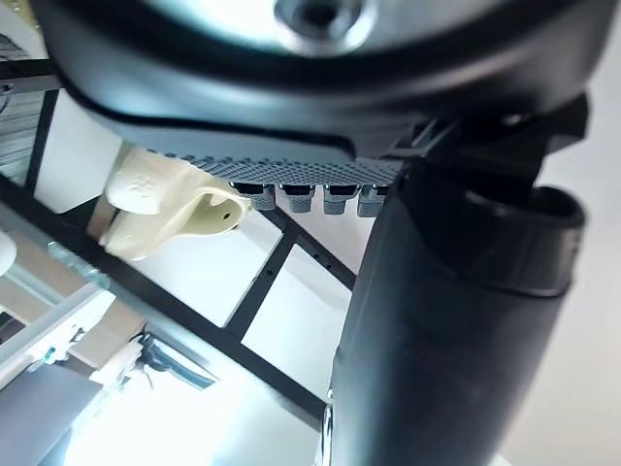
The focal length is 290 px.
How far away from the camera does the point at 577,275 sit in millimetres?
419

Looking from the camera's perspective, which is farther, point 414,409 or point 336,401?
point 336,401

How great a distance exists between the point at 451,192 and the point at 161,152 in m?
0.06

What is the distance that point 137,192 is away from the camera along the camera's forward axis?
189 millimetres

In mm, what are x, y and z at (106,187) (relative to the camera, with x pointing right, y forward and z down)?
(-144, 194, -41)

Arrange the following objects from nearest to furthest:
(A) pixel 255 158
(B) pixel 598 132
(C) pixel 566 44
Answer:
(C) pixel 566 44 < (A) pixel 255 158 < (B) pixel 598 132

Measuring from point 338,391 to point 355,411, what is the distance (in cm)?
1.2

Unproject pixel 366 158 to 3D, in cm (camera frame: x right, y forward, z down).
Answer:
(0.9, 6.0, -1.9)

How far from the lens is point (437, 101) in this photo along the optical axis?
0.148 feet

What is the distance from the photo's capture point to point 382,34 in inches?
1.59

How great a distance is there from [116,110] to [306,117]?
0.04 metres

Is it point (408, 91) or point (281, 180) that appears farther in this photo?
point (281, 180)

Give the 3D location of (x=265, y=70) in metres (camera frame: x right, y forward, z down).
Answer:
(-0.008, 0.044, -0.027)

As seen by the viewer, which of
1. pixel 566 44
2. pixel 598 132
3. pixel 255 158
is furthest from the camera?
pixel 598 132

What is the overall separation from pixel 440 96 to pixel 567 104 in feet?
0.08

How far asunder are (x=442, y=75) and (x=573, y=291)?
0.55 meters

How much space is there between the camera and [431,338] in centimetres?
5.0

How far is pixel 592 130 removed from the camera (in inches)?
12.86

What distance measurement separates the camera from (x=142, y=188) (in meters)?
0.19

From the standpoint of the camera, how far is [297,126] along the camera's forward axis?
51 mm

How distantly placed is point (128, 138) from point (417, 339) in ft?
0.23

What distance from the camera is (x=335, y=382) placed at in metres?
0.08

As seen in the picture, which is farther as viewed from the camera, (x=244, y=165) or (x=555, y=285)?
(x=244, y=165)
